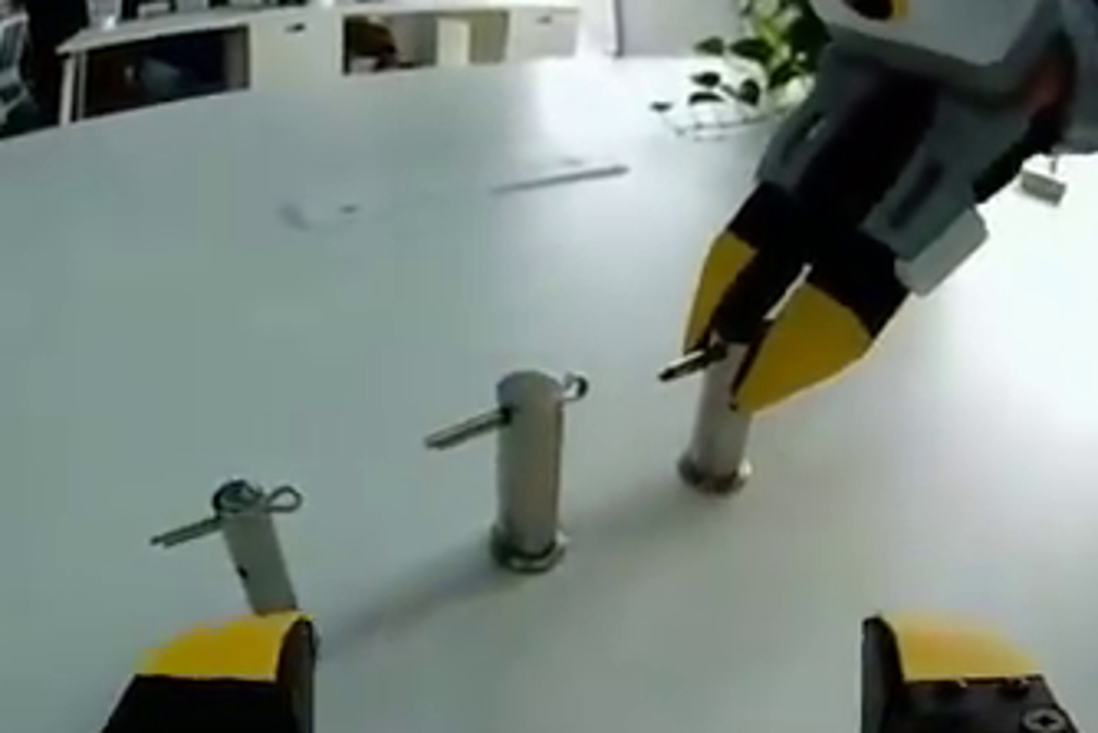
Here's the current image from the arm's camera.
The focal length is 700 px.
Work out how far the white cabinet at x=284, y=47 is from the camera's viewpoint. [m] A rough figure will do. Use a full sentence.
The scene depth at the white cabinet at x=284, y=47 is 2.50 m.
